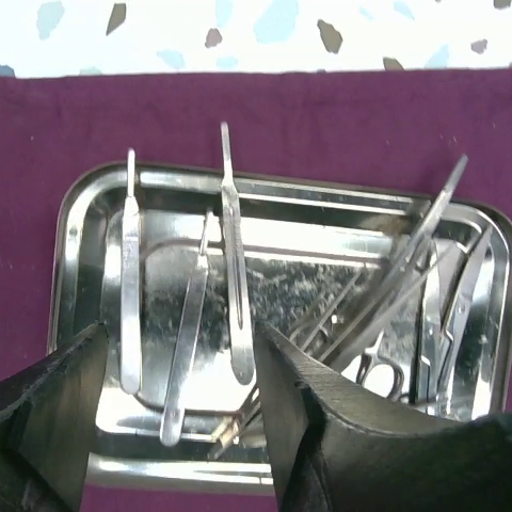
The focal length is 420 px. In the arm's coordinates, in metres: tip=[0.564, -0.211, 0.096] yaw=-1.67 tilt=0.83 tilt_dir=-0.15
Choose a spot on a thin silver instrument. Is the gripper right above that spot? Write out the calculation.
Thin silver instrument: at (189, 330)
Where the gripper would land: (179, 304)
Offset right in the picture ~ 0.005 m
Offset up in the picture ~ -0.014 m
Picture right, in the arm's axes = (cos(yaw), sin(yaw)) = (cos(-1.67), sin(-1.67)) = (-0.099, -0.995)
Picture up, in the arm's axes = (-sin(yaw), cos(yaw)) = (0.995, -0.099)
Move = offset right * picture right + offset up * picture up = 0.005 * (-0.099, -0.995) + (-0.014) * (0.995, -0.099) = (-0.014, -0.004) m
New position = tip + move = (0.564, -0.211) + (-0.014, -0.004) = (0.550, -0.215) m
Length of the move = sqrt((-0.014)**2 + (-0.004)**2) = 0.015 m
Lined up (within 0.02 m)? 0.015 < 0.02, so yes
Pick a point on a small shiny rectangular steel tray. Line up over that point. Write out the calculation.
Small shiny rectangular steel tray: at (309, 232)
Where the gripper would land: (179, 304)
Offset right in the picture ~ 0.070 m
Offset up in the picture ~ 0.038 m
Picture right, in the arm's axes = (cos(yaw), sin(yaw)) = (cos(-1.67), sin(-1.67)) = (-0.099, -0.995)
Picture up, in the arm's axes = (-sin(yaw), cos(yaw)) = (0.995, -0.099)
Move = offset right * picture right + offset up * picture up = 0.070 * (-0.099, -0.995) + 0.038 * (0.995, -0.099) = (0.031, -0.073) m
New position = tip + move = (0.564, -0.211) + (0.031, -0.073) = (0.595, -0.284) m
Length of the move = sqrt(0.031**2 + (-0.073)**2) = 0.079 m
Already lined up (within 0.02 m)? 0.079 >= 0.02, so no
